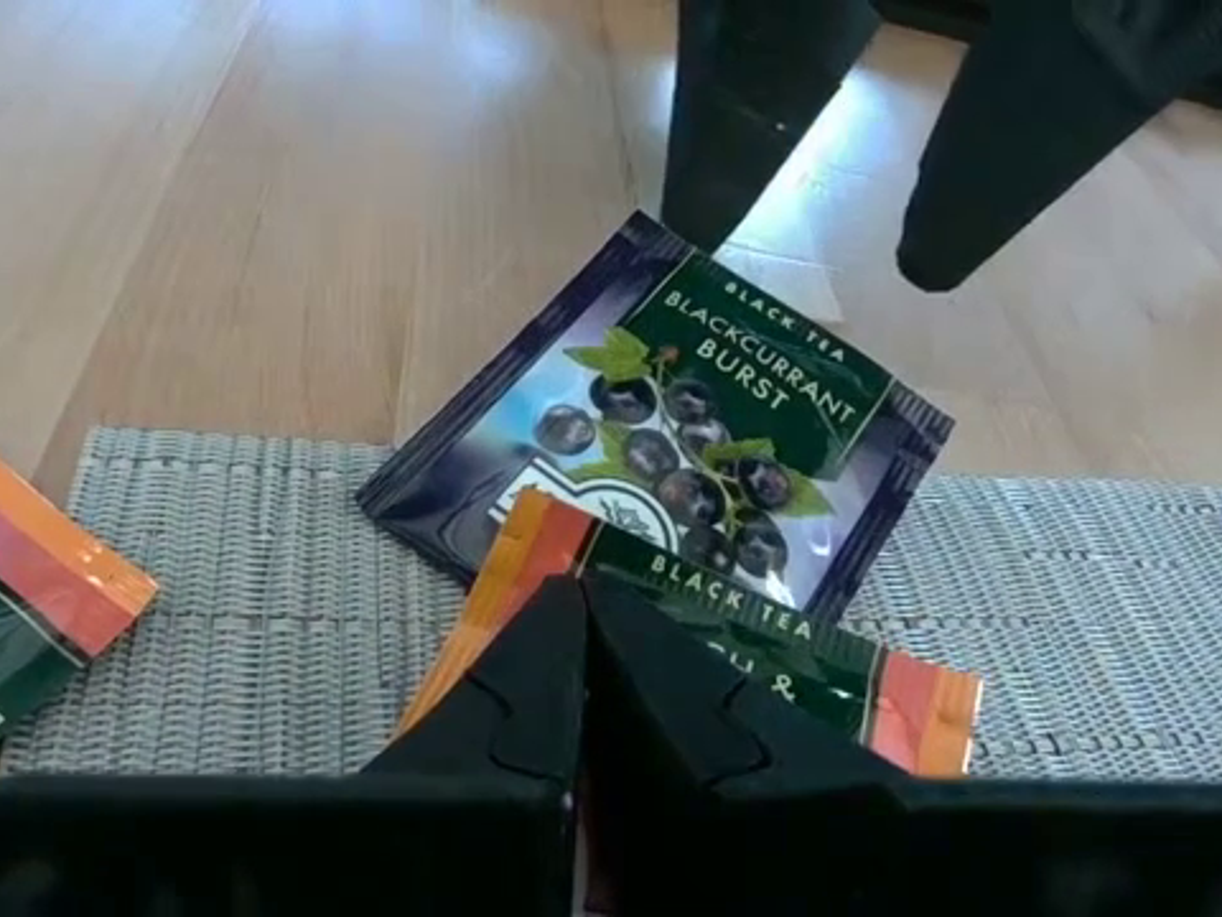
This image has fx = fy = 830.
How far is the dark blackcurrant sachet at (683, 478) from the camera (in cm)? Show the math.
Real size ≈ 6.5 cm
Endpoints: (493, 359), (856, 587)
Size in the image = √((856 − 493)² + (587 − 359)²) = 429 px
Distance from the camera = focal length × real size ÷ size in the image = 830 × 6.5 ÷ 429 = 12.6 cm
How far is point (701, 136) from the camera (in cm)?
16.8
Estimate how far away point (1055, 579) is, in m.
0.14
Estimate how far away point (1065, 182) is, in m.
0.12
